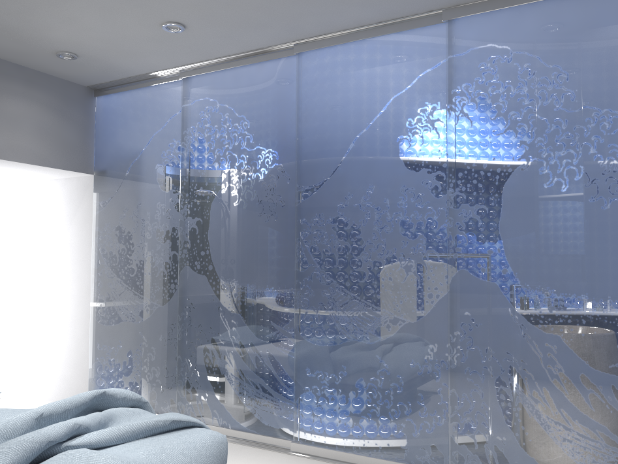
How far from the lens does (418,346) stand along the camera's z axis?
11.2ft

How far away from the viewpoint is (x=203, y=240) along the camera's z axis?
14.2 feet

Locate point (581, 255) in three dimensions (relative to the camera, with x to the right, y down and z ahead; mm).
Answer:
(1401, 123, 2958)

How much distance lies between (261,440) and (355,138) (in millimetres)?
2133

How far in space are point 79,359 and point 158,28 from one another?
2.92 m

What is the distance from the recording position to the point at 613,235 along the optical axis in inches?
114

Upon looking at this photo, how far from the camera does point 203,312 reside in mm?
4293

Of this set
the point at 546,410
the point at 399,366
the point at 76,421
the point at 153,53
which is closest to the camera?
the point at 76,421

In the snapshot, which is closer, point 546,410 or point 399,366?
point 546,410

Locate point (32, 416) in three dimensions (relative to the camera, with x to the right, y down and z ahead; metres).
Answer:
(-1.23, 0.82, 2.60)

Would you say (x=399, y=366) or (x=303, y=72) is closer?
(x=399, y=366)

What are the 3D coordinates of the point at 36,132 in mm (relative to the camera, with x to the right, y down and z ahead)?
(-2140, -776, 4574)

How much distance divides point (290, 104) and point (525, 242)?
5.99 ft

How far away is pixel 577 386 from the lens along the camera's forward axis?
2.94 m

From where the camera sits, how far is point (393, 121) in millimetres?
3558

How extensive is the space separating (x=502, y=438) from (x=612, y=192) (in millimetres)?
1415

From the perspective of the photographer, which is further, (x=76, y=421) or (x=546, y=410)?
(x=546, y=410)

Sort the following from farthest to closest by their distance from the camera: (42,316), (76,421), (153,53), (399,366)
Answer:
(42,316), (153,53), (399,366), (76,421)

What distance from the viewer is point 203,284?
4.31 metres

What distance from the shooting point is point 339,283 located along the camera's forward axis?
3.70 meters

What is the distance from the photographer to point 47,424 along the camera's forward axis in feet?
8.78

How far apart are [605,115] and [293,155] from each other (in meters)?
1.91

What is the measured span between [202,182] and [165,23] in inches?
46.6
